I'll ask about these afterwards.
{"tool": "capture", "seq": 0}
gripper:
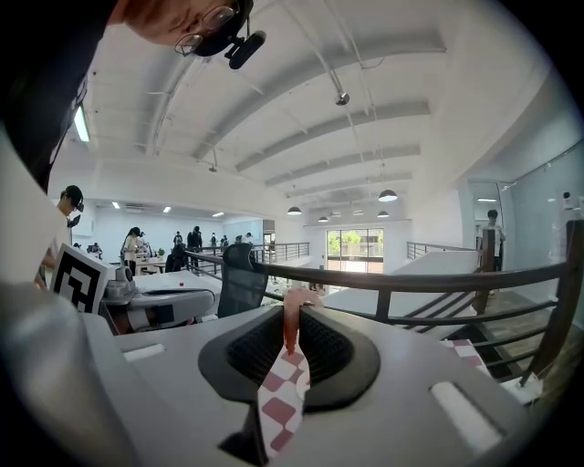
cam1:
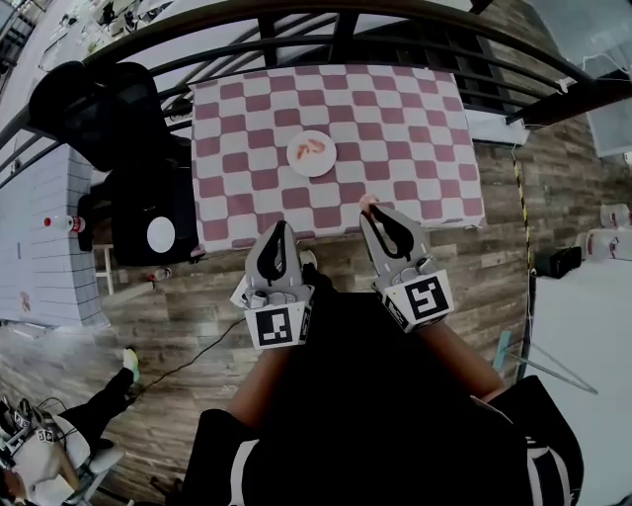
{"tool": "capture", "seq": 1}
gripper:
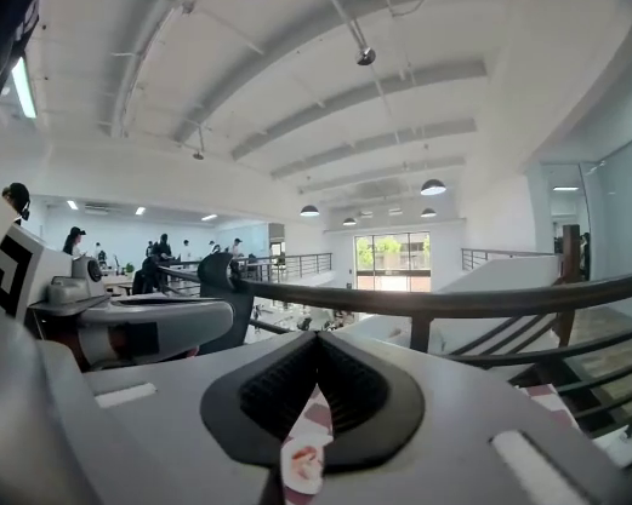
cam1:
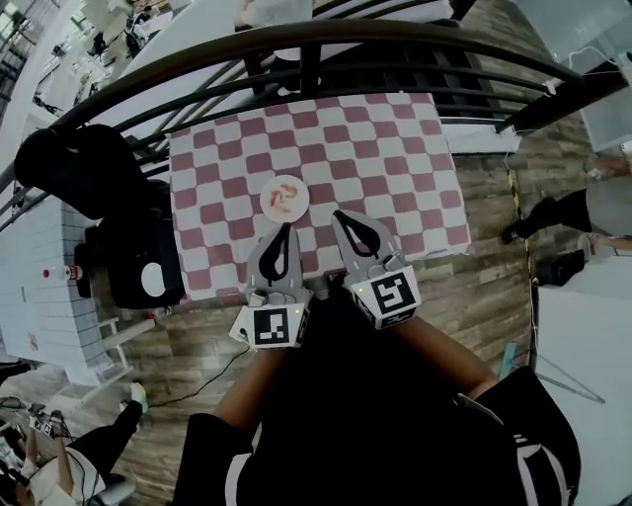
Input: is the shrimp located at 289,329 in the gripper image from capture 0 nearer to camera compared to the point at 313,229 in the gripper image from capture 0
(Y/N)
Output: Y
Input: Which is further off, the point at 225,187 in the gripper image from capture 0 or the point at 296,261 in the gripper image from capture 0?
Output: point at 296,261 in the gripper image from capture 0
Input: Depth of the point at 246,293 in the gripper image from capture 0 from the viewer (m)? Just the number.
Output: 0.80
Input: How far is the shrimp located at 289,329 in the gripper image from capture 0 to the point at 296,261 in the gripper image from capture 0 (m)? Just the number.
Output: 5.88
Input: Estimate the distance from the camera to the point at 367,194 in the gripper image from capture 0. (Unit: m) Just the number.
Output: 5.03
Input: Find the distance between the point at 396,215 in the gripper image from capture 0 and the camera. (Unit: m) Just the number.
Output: 4.57
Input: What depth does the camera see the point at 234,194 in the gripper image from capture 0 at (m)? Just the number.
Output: 4.34
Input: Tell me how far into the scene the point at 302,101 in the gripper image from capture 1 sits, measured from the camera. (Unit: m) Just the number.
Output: 2.60
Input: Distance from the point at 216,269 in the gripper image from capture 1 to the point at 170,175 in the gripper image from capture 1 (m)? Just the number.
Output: 3.87
